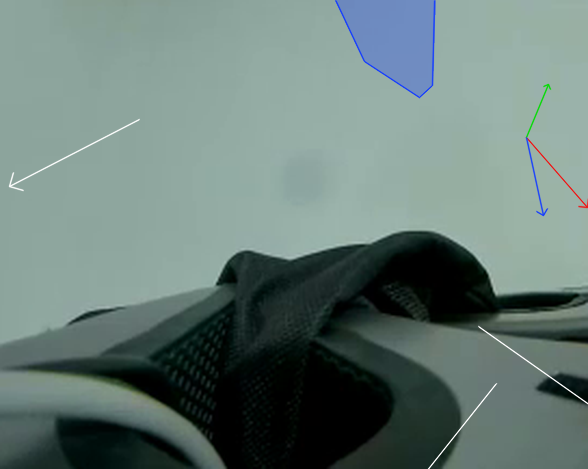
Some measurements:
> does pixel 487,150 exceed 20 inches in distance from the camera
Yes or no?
Yes.
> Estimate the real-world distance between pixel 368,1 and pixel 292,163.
20.7 inches.
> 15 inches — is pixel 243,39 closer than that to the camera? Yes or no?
No.
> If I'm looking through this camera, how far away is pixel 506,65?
27.5 inches.
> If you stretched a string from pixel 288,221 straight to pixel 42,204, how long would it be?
30.5 inches.
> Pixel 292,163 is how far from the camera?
32.6 inches.
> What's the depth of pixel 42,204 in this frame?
33.8 inches.
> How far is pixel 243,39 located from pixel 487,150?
29.5 inches.
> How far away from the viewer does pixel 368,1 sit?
30.5 inches.
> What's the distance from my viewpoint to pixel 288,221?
32.9 inches.
